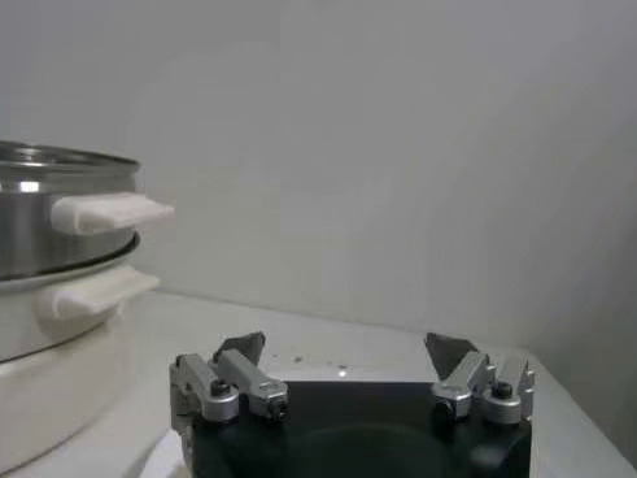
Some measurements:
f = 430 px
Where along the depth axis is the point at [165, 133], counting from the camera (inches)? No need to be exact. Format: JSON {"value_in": 26}
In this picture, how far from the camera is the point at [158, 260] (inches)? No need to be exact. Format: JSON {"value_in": 28}
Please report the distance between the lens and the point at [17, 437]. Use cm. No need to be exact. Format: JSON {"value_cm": 28}
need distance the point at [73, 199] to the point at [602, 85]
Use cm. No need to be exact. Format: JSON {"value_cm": 61}
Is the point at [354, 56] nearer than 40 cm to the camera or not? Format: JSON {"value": false}
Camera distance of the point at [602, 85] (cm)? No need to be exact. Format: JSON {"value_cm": 54}
